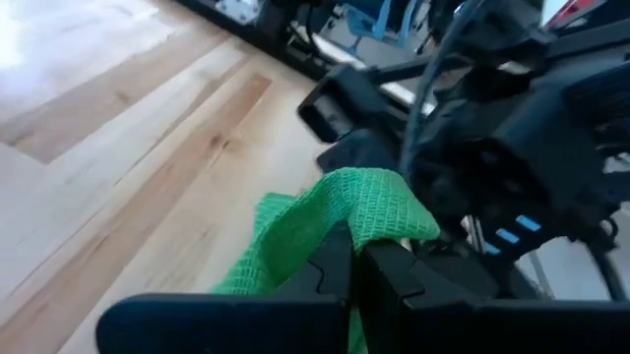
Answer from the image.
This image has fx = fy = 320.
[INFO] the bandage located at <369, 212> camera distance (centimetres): 10
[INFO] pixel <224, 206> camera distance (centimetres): 27
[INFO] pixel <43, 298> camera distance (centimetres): 18
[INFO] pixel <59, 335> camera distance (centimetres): 17
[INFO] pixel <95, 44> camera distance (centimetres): 33
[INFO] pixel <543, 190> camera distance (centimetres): 14
